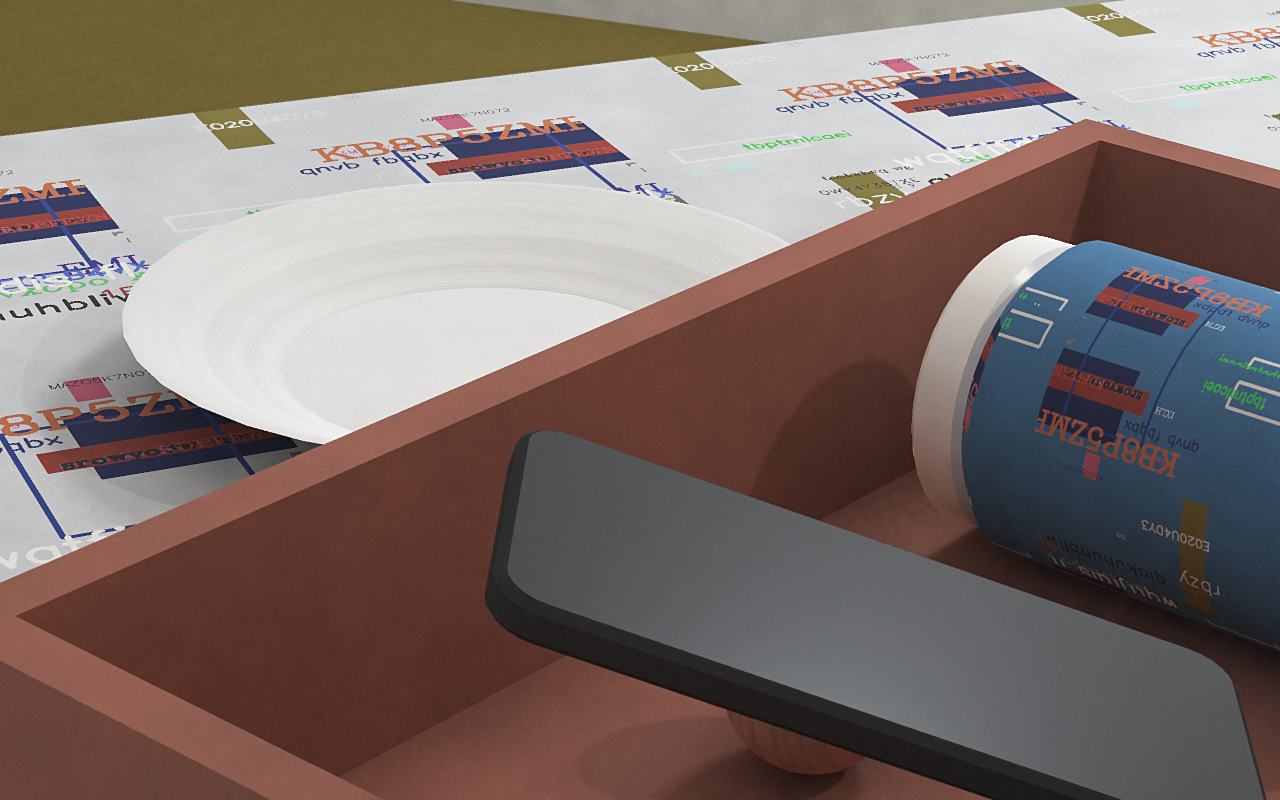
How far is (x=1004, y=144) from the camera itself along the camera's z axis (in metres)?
1.07

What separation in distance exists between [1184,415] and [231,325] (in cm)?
30.1

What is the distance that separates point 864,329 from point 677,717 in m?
0.13

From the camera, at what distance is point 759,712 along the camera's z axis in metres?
0.55

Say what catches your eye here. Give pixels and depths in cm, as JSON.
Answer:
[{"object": "jar", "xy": [1113, 425], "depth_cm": 71.0}, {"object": "plate", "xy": [408, 293], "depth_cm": 92.3}]

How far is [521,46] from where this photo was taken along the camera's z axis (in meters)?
3.73

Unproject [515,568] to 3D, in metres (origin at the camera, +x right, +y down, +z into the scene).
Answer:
(-0.022, 0.030, 0.550)

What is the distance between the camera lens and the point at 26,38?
12.236 feet

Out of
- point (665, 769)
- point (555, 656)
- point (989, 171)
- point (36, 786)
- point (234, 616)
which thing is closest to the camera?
point (36, 786)

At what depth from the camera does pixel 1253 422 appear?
69.1 cm

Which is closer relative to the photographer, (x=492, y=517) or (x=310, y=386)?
(x=492, y=517)

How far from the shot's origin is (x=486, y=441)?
0.68 meters

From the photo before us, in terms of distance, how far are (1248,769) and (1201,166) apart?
0.919ft

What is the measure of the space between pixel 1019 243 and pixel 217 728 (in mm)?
286

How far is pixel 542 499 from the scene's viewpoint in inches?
22.72

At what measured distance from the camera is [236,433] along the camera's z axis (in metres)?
0.84

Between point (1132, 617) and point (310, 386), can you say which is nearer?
point (1132, 617)

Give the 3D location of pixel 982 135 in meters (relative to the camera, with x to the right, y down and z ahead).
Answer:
(0.119, -0.092, 1.076)
